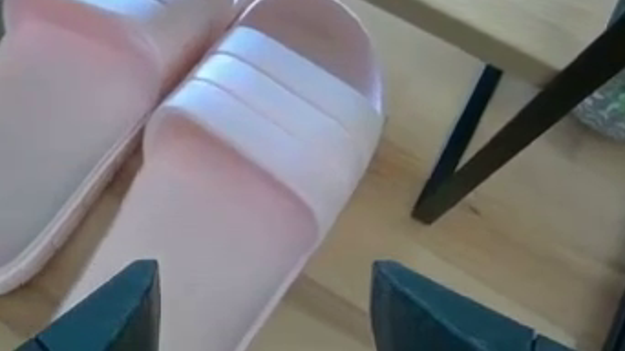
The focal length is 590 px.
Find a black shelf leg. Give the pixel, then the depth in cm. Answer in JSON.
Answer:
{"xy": [521, 134], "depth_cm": 21.1}

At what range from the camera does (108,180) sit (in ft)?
0.959

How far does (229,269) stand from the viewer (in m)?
0.269

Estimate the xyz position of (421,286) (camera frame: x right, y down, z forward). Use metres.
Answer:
(0.017, 0.017, 0.096)

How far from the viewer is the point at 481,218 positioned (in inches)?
12.99

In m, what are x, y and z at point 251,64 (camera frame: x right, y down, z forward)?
(-0.029, -0.052, 0.278)

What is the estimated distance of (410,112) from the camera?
34.5 centimetres

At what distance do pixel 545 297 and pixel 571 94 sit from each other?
168 mm

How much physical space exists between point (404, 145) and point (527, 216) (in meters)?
0.074

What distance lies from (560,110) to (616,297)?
179 millimetres

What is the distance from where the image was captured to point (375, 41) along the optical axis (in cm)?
35.8

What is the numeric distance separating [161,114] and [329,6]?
12.4 cm

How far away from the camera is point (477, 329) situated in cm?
8.1

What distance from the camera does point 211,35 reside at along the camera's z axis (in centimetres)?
30.2

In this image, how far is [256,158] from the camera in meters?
0.250
